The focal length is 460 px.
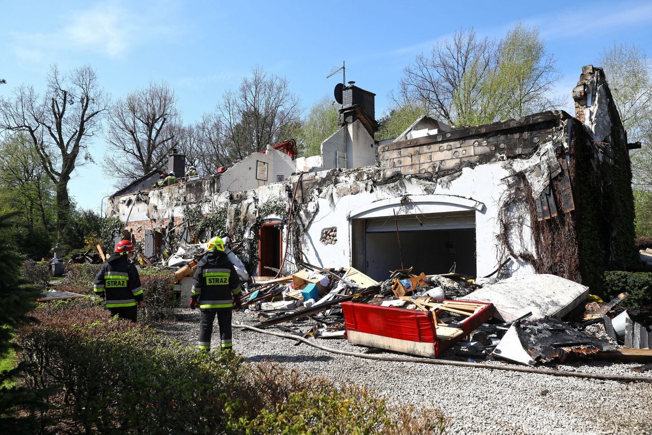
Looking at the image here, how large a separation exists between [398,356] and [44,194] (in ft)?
109

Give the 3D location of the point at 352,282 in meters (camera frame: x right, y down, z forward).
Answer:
(0.65, 1.58, 11.14)

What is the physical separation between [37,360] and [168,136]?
120 ft

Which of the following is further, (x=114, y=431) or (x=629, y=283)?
(x=629, y=283)

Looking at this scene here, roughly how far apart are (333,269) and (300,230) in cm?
183

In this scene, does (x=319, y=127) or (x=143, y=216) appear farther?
(x=319, y=127)

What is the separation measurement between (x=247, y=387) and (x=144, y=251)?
17.8 m

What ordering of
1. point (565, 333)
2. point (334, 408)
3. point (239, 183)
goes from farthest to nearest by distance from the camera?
1. point (239, 183)
2. point (565, 333)
3. point (334, 408)

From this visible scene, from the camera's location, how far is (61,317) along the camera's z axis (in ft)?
18.2

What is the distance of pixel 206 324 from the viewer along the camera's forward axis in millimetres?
6410

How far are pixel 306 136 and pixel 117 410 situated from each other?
34.2 metres

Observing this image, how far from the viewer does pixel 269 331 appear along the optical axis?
8398 mm

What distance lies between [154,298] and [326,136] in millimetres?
25878

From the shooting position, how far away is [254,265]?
50.0 feet

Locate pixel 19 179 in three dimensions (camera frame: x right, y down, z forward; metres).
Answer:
(-20.80, -2.61, 31.02)

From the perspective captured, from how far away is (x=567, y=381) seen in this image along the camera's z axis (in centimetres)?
525

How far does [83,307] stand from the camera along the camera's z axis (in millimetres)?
7375

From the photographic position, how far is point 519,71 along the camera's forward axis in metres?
25.2

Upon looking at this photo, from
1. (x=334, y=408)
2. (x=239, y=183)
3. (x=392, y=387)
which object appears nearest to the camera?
(x=334, y=408)

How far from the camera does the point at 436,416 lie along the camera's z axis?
2.84 metres

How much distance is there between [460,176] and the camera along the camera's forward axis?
10.7m

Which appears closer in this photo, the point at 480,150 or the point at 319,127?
the point at 480,150

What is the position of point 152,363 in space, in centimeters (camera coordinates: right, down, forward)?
(-139, 117, 366)
